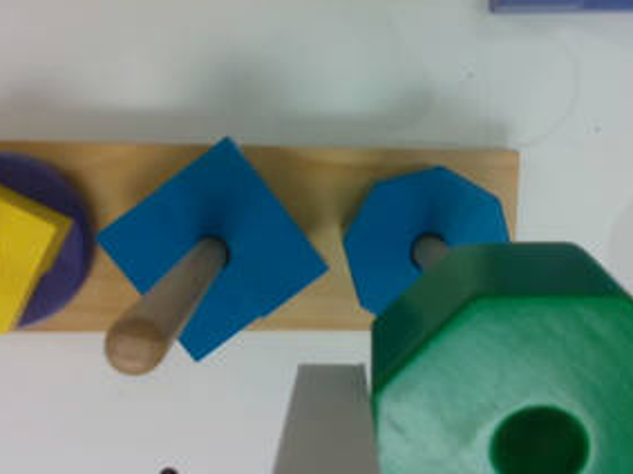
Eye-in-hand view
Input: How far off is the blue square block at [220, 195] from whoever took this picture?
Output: Approximately 27.6 cm.
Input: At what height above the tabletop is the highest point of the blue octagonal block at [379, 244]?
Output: Approximately 4.8 cm.
